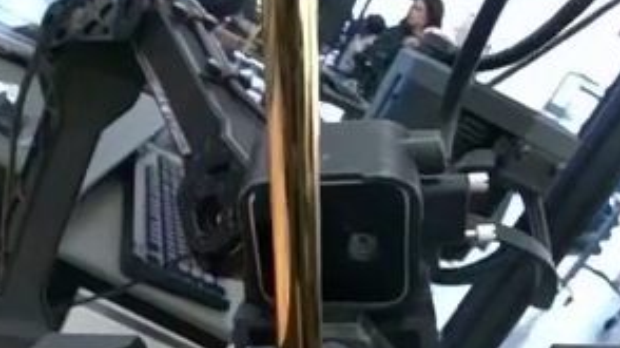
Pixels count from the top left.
Which of point <13, 53> or point <45, 279> is the shorter distance from the camera?
Point <45, 279>
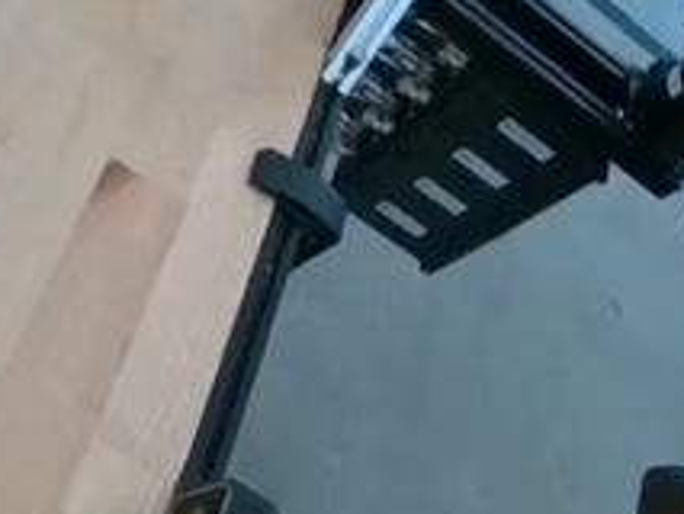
Which of point <582, 297> or point <290, 374> is the shorter distance from the camera?
Point <290, 374>
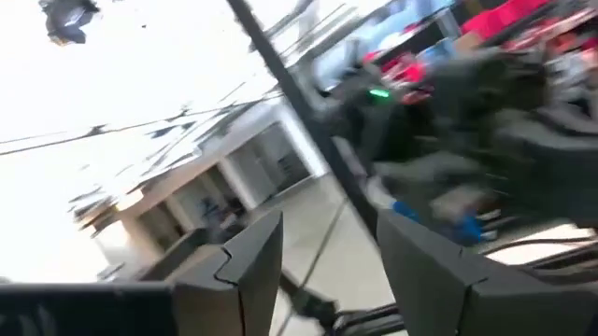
Which of point <455, 128> or point <5, 226> is the shorter distance from the camera?
Point <455, 128>
